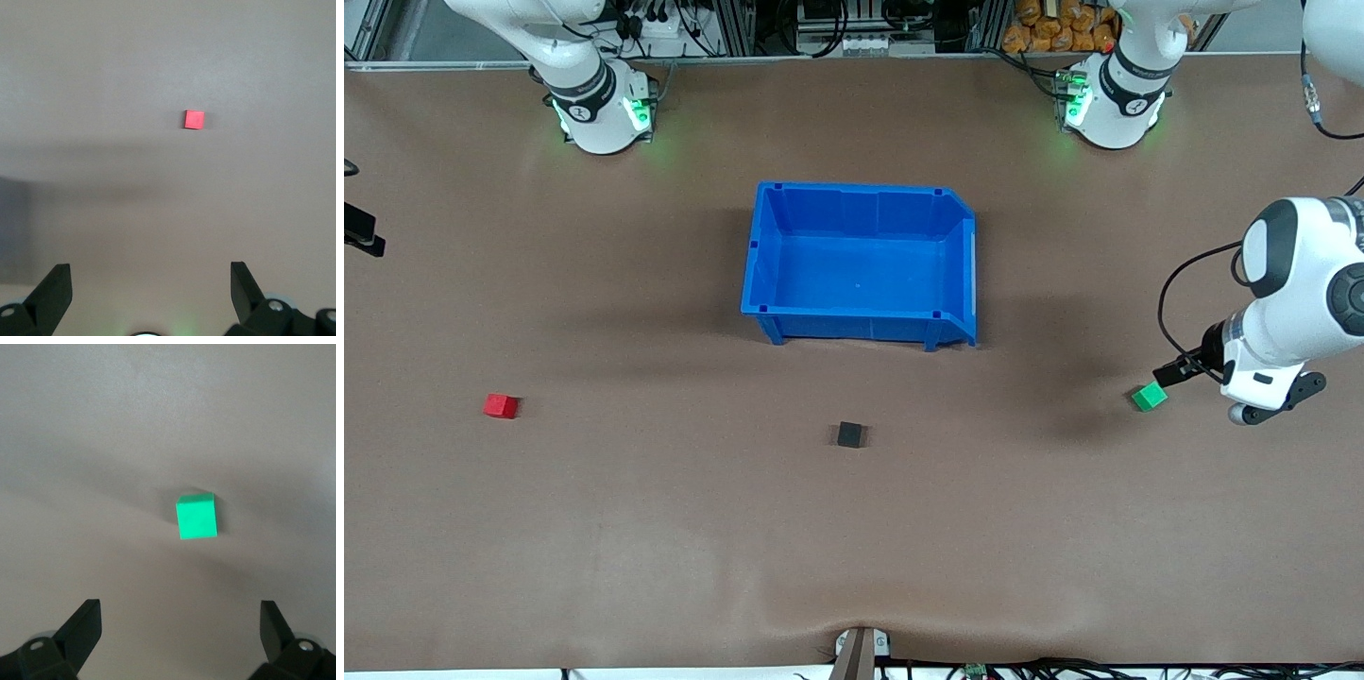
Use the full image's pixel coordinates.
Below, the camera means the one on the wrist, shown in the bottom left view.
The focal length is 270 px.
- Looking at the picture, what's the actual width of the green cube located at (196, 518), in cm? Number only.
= 3.5
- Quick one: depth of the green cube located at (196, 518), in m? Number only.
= 0.243
